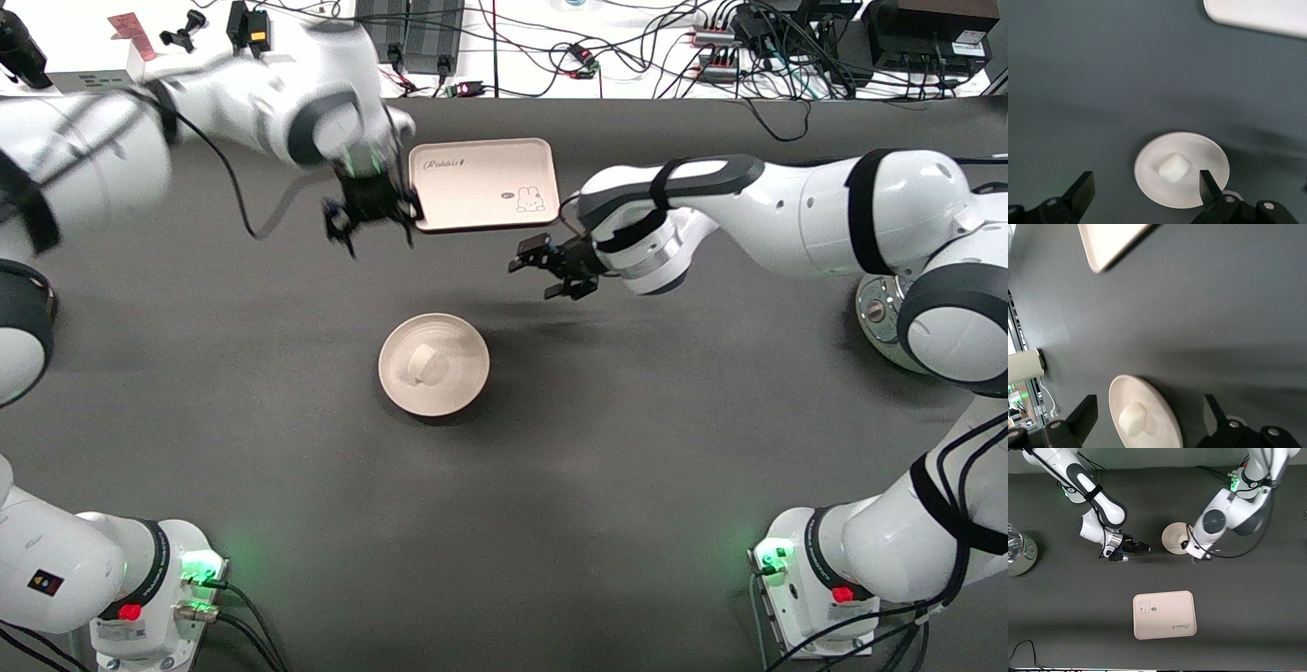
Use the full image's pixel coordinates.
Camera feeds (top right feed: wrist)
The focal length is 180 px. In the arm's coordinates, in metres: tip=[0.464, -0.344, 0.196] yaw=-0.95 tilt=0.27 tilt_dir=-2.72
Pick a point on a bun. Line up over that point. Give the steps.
Bun: pixel (1174, 167)
Going straight down, the gripper lands at: (1159, 110)
Gap right in the picture: about 0.031 m
Gap up in the picture: about -0.130 m
Picture right, in the arm's axes = (cos(yaw), sin(yaw)) = (cos(-0.95), sin(-0.95)) = (0.582, -0.813)
Picture up, in the arm's axes = (-sin(yaw), cos(yaw)) = (0.813, 0.582)
Move = gap right * picture right + gap up * picture up = 0.031 * (0.582, -0.813) + (-0.130) * (0.813, 0.582) = (-0.088, -0.101) m
New position = tip + move = (0.464, -0.344) + (-0.088, -0.101) = (0.376, -0.445) m
Length of the move = sqrt((-0.088)^2 + (-0.101)^2) = 0.134 m
Lined up to begin with (within 0.02 m)? 0.134 >= 0.02, so no
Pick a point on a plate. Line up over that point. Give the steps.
Plate: pixel (1148, 179)
Going straight down, the gripper lands at: (1159, 110)
Gap right in the picture: about -0.024 m
Gap up in the picture: about -0.156 m
Picture right, in the arm's axes = (cos(yaw), sin(yaw)) = (cos(-0.95), sin(-0.95)) = (0.582, -0.813)
Picture up, in the arm's axes = (-sin(yaw), cos(yaw)) = (0.813, 0.582)
Move = gap right * picture right + gap up * picture up = -0.024 * (0.582, -0.813) + (-0.156) * (0.813, 0.582) = (-0.141, -0.071) m
New position = tip + move = (0.464, -0.344) + (-0.141, -0.071) = (0.323, -0.415) m
Length of the move = sqrt((-0.141)^2 + (-0.071)^2) = 0.158 m
Lined up to begin with (within 0.02 m)? 0.158 >= 0.02, so no
